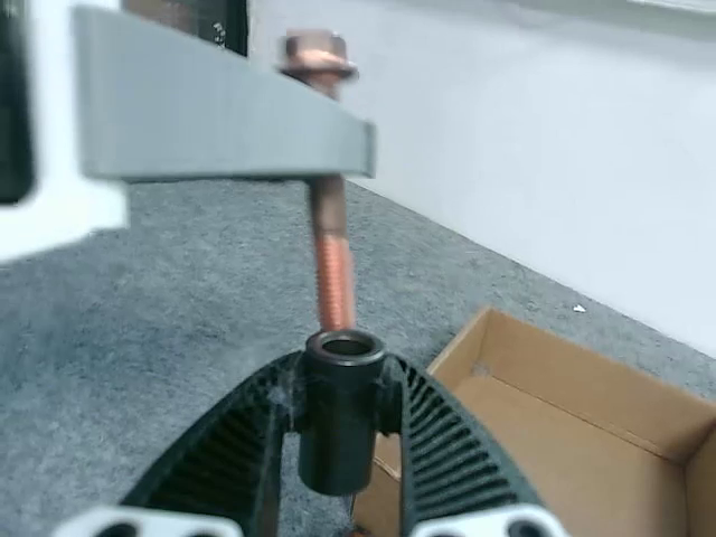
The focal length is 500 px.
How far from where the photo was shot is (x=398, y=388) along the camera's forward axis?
0.373 feet

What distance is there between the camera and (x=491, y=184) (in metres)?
0.52

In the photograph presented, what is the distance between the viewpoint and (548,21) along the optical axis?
0.43 m

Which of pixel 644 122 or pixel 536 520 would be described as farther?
pixel 644 122

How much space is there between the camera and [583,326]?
43.0 centimetres

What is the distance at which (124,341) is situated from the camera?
321 millimetres

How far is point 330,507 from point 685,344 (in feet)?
1.13

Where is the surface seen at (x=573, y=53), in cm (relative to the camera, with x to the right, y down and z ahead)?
(17.1, -18.2, 42.7)

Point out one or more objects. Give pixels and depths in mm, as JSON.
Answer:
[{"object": "bolt", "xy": [327, 246], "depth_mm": 141}, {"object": "sleeve", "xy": [336, 436], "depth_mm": 116}]

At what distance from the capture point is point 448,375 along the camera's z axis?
0.30 metres

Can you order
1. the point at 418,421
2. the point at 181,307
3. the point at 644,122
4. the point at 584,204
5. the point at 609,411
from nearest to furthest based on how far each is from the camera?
the point at 418,421 < the point at 609,411 < the point at 181,307 < the point at 644,122 < the point at 584,204

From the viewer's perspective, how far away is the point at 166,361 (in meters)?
0.31

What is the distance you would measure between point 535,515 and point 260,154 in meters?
0.07

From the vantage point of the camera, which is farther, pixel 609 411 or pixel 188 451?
pixel 609 411

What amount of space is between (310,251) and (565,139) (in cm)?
25.1

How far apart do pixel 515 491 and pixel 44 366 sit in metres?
0.30

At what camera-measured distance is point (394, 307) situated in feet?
1.33

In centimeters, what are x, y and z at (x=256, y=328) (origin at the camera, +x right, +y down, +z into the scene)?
(-8.0, 4.2, 35.4)
